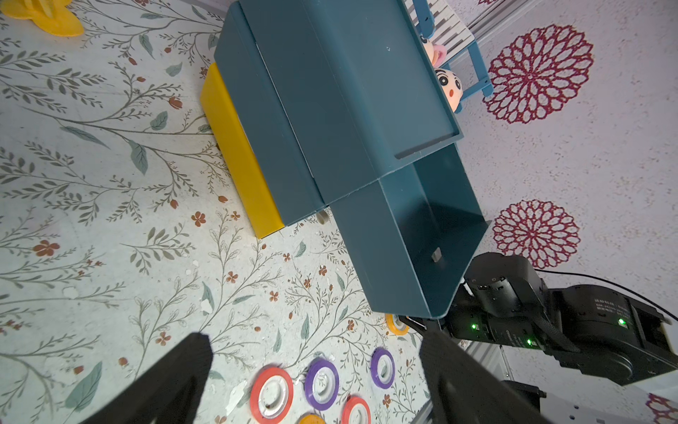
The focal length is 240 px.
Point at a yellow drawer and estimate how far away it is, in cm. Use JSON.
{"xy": [238, 157], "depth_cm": 28.9}
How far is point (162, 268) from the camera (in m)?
0.254
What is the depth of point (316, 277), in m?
0.366
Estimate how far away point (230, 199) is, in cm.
32.0
